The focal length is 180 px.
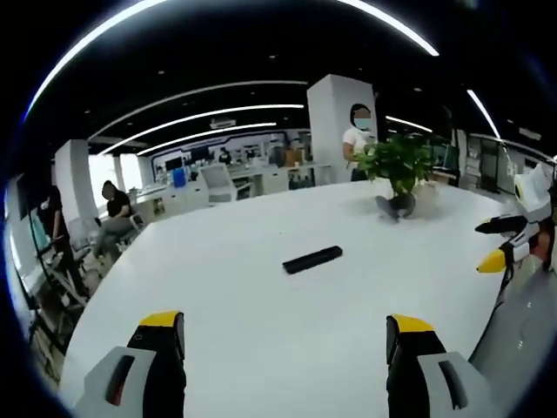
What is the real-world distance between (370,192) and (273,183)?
74.39 inches

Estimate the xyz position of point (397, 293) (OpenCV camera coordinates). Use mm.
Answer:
(206, 134, 284)

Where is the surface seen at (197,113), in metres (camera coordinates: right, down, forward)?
(-2.155, -2.595, 3.432)

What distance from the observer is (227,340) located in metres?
0.238

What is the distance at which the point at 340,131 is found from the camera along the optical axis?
2.614m

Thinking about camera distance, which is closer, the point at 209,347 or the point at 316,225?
the point at 209,347

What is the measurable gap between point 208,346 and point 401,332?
0.280 metres

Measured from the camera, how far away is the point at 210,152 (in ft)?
15.345

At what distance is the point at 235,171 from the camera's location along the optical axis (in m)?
2.987

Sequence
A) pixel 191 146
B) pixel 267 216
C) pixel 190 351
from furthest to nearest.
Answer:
1. pixel 191 146
2. pixel 267 216
3. pixel 190 351

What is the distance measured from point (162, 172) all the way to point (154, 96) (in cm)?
251.6

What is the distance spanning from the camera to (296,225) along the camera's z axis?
0.632 meters

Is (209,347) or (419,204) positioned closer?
(209,347)

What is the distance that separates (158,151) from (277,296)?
628.8 centimetres

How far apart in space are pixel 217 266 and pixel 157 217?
259.0cm

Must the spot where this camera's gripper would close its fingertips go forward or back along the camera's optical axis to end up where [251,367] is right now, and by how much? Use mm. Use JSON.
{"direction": "forward", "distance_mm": 69}

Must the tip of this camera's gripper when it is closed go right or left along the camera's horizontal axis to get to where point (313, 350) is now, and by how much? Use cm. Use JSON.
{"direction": "right", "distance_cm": 4.0}

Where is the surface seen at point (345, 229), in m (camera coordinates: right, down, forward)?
(0.185, 0.021, 0.567)

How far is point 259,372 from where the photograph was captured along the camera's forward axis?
0.611 ft

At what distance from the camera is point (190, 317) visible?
282mm

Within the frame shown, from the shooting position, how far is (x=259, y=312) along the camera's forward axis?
0.296 metres

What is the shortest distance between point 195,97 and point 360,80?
126.56 inches

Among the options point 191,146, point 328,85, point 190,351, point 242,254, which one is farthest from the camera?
point 191,146

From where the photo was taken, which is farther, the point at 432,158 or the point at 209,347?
the point at 432,158

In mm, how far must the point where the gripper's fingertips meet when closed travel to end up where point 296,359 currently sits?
160

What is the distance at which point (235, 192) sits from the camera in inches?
77.22

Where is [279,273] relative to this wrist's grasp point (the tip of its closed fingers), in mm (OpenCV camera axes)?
(-15, 63, 274)
